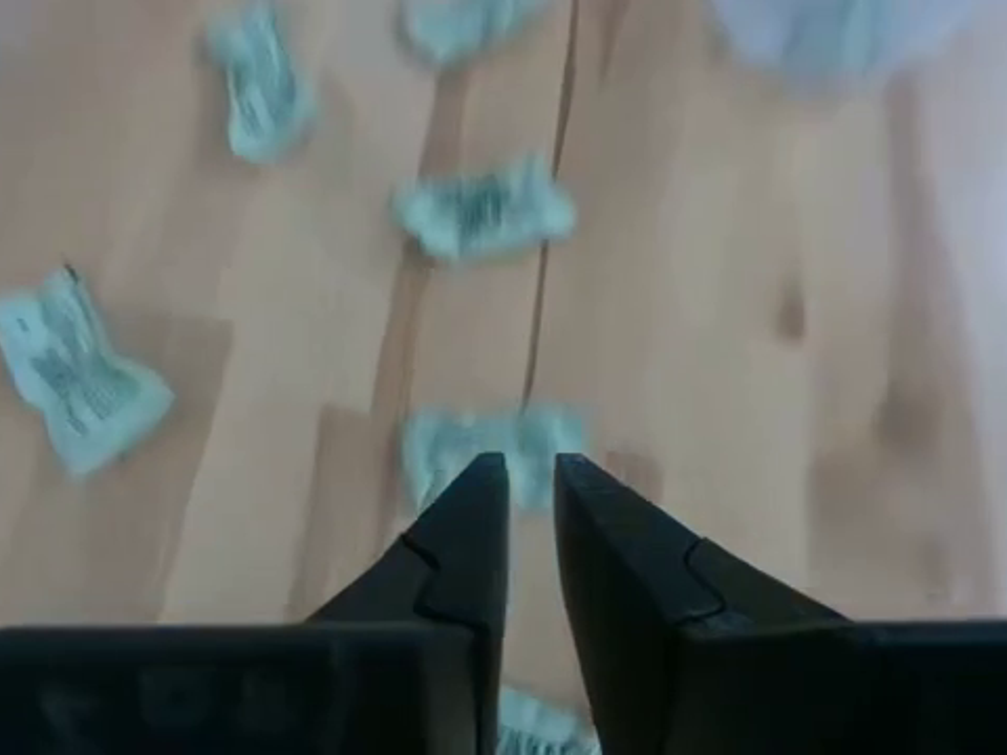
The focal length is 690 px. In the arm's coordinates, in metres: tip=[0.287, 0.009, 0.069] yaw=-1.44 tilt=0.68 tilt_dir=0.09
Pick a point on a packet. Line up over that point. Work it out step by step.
Packet: at (445, 454)
Where the gripper would land: (507, 536)
Error right in the picture ≈ -0.017 m
Error up in the picture ≈ 0.022 m
Picture right, in the arm's axes = (cos(yaw), sin(yaw)) = (cos(-1.44), sin(-1.44)) = (0.130, -0.991)
Picture up, in the arm's axes = (-sin(yaw), cos(yaw)) = (0.991, 0.130)
Move = error right × picture right + error up × picture up = -0.017 × (0.130, -0.991) + 0.022 × (0.991, 0.130) = (0.020, 0.020) m
New position = tip + move = (0.287, 0.009) + (0.020, 0.020) = (0.307, 0.029) m
Distance to move = √(0.020² + 0.020²) = 0.028 m
Lined up before the move (within 0.02 m)? 0.028 ≥ 0.02, so no
